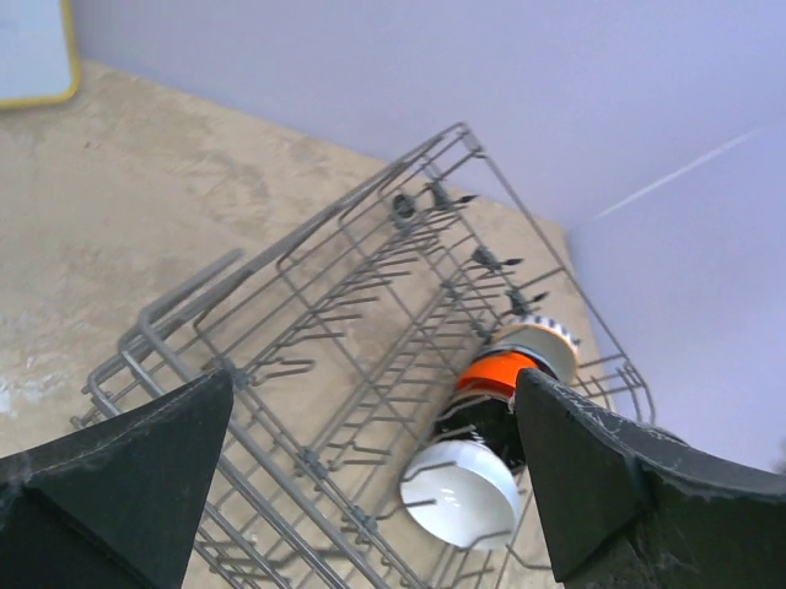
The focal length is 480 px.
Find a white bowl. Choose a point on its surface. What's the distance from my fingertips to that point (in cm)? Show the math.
Where the fingertips would meet: at (372, 379), depth ≈ 14.8 cm
White bowl: at (473, 514), depth ≈ 47.3 cm
Forward = object depth - fingertip depth = 47.3 - 14.8 = 32.5 cm
Right of the fingertips ≈ 8.2 cm
Down from the fingertips ≈ 19.0 cm
Straight-line distance = √(forward² + right² + down²) = √(32.5² + 8.2² + 19.0²) = 38.5 cm
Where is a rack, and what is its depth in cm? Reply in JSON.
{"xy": [345, 331], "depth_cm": 55.7}
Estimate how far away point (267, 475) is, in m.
0.44
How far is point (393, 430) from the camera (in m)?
0.55
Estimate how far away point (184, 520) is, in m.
0.12
